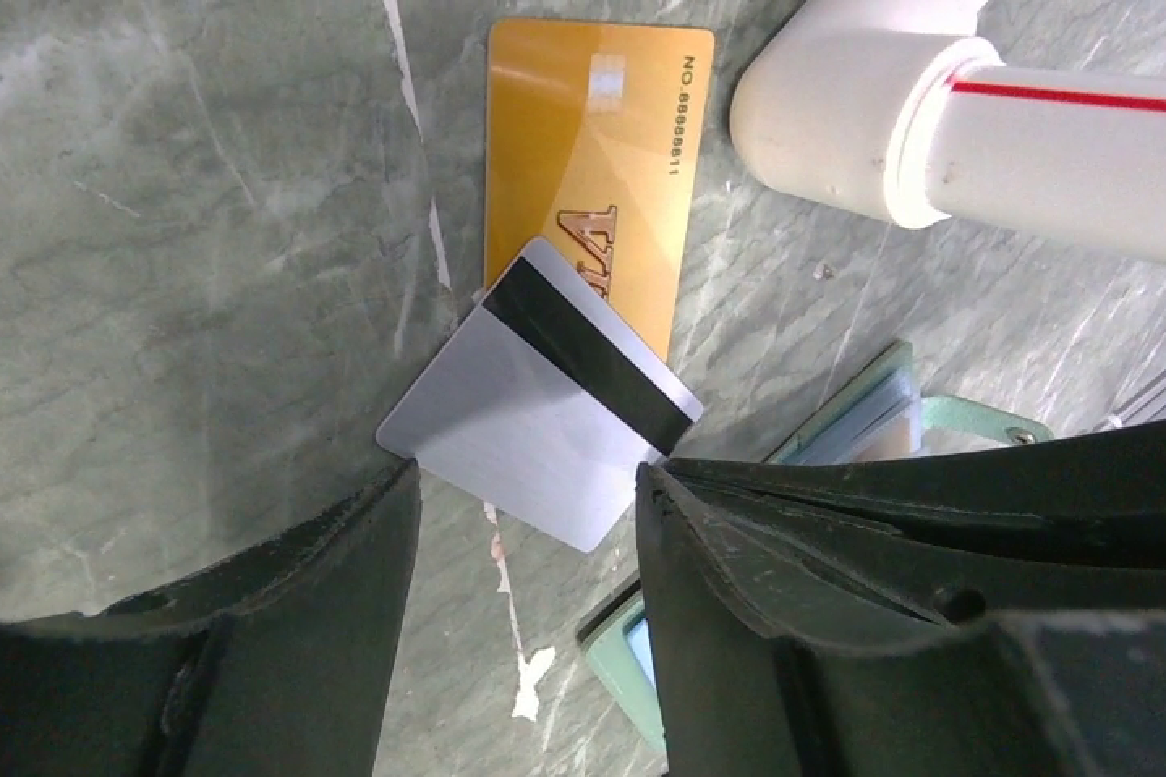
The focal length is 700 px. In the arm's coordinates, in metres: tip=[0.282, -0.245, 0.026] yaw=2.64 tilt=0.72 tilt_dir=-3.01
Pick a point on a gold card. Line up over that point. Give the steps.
Gold card: at (596, 84)
Spot straight below the gripper: (487, 442)
Offset right in the image ≈ 0.025 m
Offset up in the image ≈ 0.074 m
Image right, in the arm's axes = (cos(yaw), sin(yaw)) = (cos(2.64), sin(2.64)) = (-0.877, 0.481)
Image up, in the arm's axes = (-sin(yaw), cos(yaw)) = (-0.481, -0.877)
Move = offset right · image right + offset up · image up = 0.025 · (-0.877, 0.481) + 0.074 · (-0.481, -0.877) = (-0.058, -0.053) m
Goal = tip + move = (0.282, -0.245) + (-0.058, -0.053) = (0.224, -0.298) m
Length of the move = √((-0.058)² + (-0.053)²) = 0.079 m
Lined up to begin with (within 0.02 m)? 0.079 ≥ 0.02, so no
